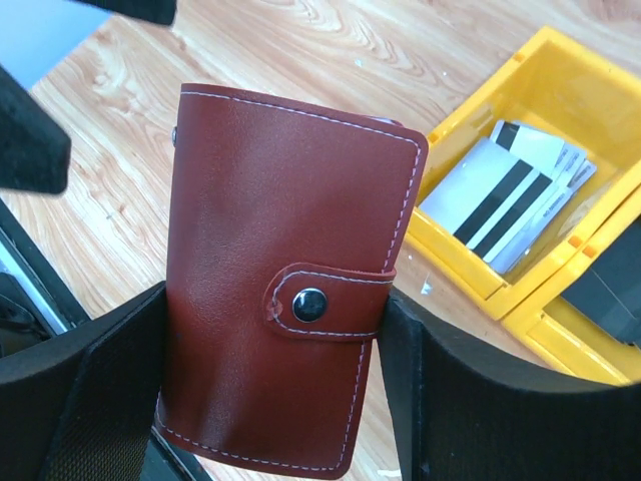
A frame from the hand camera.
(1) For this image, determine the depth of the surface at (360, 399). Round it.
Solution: 12 cm
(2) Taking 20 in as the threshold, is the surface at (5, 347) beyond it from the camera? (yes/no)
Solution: no
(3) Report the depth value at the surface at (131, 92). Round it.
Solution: 46 cm
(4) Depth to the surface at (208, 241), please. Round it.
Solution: 12 cm
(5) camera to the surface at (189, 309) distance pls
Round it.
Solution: 12 cm
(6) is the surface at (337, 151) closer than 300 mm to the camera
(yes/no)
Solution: yes
